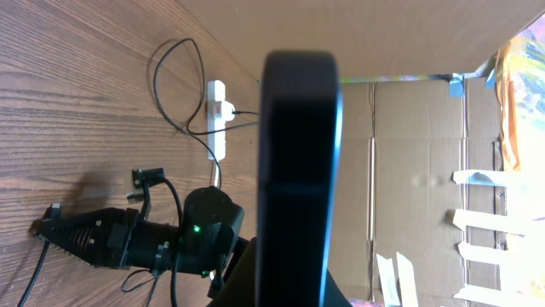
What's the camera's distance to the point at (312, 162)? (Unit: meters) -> 0.048 meters.
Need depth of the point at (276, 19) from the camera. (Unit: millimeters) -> 655 millimeters.
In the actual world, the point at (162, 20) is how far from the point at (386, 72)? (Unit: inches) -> 29.7 inches.
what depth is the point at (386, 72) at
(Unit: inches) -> 38.3 inches.
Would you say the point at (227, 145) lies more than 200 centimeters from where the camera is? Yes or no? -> No.
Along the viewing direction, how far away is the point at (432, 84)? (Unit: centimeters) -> 101.5 centimeters.
